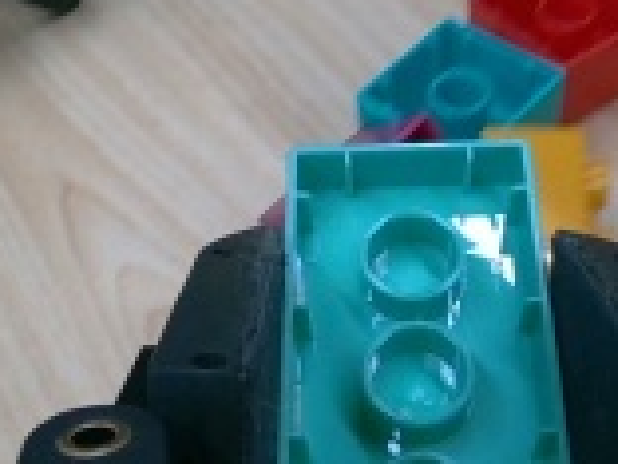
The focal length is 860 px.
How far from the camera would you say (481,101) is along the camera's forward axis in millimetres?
181

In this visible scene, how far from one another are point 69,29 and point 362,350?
0.598ft

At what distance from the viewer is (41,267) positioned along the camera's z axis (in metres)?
0.199

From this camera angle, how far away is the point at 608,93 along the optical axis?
0.648 ft

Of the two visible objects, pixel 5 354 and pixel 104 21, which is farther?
pixel 104 21

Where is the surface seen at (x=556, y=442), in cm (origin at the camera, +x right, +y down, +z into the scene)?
(2.7, 2.3, 9.0)

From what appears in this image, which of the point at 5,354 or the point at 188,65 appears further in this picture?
the point at 188,65

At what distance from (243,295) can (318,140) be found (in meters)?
0.125

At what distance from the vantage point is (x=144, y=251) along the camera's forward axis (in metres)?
0.197

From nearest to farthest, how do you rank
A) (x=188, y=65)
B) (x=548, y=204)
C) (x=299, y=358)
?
1. (x=299, y=358)
2. (x=548, y=204)
3. (x=188, y=65)

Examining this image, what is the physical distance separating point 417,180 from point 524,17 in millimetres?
101

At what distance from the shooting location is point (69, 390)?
0.583ft

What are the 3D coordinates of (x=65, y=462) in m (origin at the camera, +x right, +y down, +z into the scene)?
(-0.019, 0.018, 0.068)

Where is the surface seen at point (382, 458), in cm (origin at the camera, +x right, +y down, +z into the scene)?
(0.8, 2.5, 9.2)

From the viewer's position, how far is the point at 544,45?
0.192 metres

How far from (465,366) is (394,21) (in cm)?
15.7

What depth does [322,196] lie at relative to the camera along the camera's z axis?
11.9cm

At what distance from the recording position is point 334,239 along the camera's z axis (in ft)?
0.370

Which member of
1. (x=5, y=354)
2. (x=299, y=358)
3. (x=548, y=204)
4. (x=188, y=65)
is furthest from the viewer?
(x=188, y=65)

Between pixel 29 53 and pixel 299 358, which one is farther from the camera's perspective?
pixel 29 53

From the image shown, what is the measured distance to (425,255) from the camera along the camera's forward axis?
0.108 metres

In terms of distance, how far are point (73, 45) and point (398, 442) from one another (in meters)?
0.186

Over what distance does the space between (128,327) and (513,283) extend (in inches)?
4.06
